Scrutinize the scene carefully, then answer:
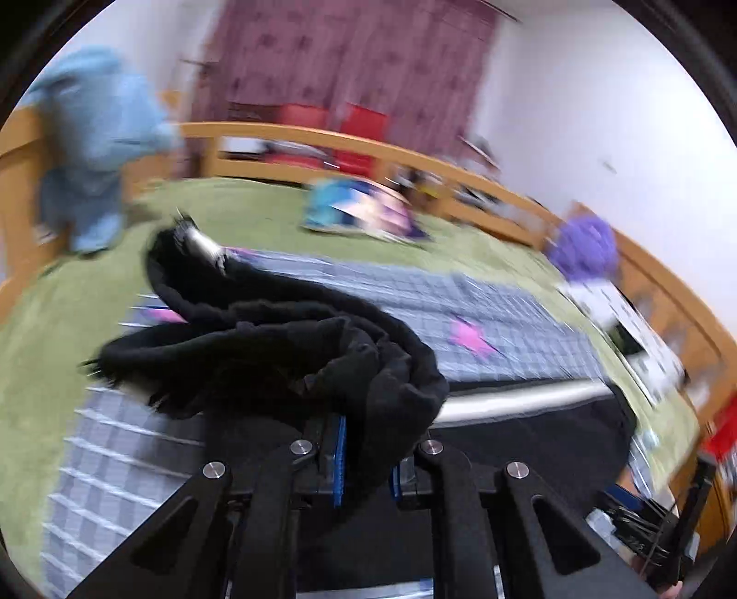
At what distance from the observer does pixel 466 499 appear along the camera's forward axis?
0.172 feet

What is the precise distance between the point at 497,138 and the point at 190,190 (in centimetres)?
243.9

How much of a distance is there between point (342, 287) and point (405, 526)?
0.412 meters

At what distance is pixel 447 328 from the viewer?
1.689 feet

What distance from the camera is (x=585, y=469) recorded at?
305 millimetres

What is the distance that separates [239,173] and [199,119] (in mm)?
1555

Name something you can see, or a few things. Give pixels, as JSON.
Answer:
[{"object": "pants", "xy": [277, 341]}]

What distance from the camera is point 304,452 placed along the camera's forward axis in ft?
0.230

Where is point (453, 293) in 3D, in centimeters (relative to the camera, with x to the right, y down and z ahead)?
(20.7, -6.1, 63.3)

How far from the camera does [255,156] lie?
1.511m

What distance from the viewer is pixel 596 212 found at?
110.9 centimetres

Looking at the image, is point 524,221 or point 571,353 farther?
point 524,221

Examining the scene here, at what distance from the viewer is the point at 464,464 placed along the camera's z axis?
65 mm

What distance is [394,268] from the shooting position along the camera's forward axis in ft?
2.159

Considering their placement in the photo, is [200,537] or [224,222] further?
[224,222]

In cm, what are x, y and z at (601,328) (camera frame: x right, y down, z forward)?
(90.7, 3.1, 79.9)

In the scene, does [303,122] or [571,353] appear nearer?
[571,353]

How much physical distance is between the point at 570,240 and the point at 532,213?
0.817ft
